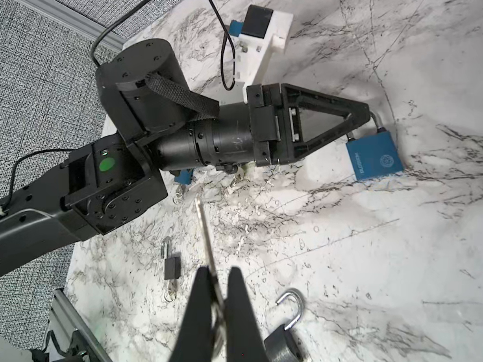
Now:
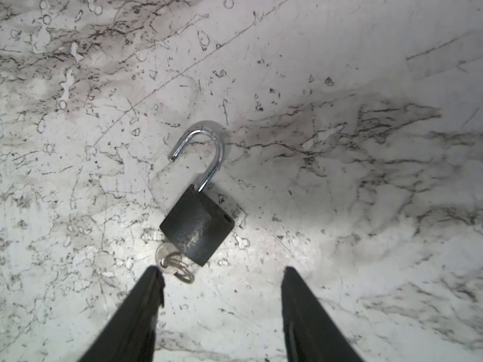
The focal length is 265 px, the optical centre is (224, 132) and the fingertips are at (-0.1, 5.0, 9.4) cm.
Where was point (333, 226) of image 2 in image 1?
out of view
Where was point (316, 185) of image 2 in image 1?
out of view
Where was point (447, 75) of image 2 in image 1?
[455, 327]
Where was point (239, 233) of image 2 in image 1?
out of view
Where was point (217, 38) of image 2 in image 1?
[308, 246]
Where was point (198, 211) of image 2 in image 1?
[282, 342]
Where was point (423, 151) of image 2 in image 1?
out of view
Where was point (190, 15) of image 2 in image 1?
[297, 229]
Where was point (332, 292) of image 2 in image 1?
out of view
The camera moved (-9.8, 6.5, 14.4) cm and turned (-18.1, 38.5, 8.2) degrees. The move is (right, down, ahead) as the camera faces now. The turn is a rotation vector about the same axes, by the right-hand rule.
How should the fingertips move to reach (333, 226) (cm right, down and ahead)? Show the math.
In image 1: out of view, so can't triangulate
Estimated depth ~ 14.2 cm
Right of the camera ~ 5.9 cm
Down from the camera ~ 4.7 cm
Offset = (right, down, depth) - fingertips = (5.9, 4.7, 14.2) - (-0.1, 5.0, 9.4) = (6.0, -0.3, 4.8) cm
Between the fingers? no
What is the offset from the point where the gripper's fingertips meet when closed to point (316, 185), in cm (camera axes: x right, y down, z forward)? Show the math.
In image 1: out of view, so can't triangulate
Estimated depth ~ 14.2 cm
Right of the camera ~ 5.0 cm
Down from the camera ~ 2.7 cm
Offset = (right, down, depth) - fingertips = (5.0, 2.7, 14.2) - (-0.1, 5.0, 9.4) = (5.1, -2.3, 4.8) cm
Between the fingers? no
